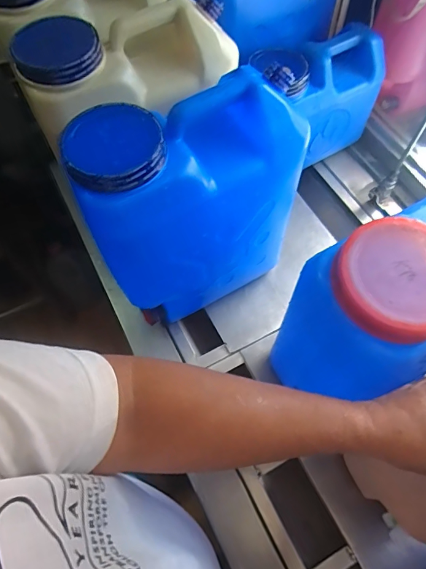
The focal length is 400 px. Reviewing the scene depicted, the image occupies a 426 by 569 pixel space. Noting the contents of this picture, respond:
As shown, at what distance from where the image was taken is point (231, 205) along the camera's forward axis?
54.7cm

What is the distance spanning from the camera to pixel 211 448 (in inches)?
12.52

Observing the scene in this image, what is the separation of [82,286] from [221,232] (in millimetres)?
925

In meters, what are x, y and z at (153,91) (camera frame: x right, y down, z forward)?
(-0.089, -0.288, 0.599)

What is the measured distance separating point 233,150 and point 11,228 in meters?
1.249

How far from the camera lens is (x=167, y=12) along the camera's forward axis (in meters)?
0.579

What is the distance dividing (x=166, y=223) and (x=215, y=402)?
25.4 centimetres

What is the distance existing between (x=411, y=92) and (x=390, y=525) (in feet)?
3.061

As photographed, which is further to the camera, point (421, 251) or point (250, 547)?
point (250, 547)

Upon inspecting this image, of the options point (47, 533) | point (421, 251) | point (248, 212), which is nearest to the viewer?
point (47, 533)

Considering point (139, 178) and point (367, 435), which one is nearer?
point (367, 435)

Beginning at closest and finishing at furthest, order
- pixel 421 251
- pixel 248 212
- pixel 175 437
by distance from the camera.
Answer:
pixel 175 437, pixel 421 251, pixel 248 212

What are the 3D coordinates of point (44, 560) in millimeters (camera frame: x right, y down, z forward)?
(-86, 141, 205)

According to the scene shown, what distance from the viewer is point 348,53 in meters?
0.810

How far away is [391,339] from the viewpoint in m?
0.368

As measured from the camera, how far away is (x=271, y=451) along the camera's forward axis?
335mm

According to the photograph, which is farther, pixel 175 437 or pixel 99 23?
pixel 99 23

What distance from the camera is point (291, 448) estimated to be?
1.109ft

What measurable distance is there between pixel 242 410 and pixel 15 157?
46.69 inches

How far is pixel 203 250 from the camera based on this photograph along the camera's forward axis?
571mm

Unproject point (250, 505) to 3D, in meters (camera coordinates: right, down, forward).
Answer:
(0.066, 0.388, 0.705)

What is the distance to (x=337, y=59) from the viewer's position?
80.6 cm

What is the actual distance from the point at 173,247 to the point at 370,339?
0.279m
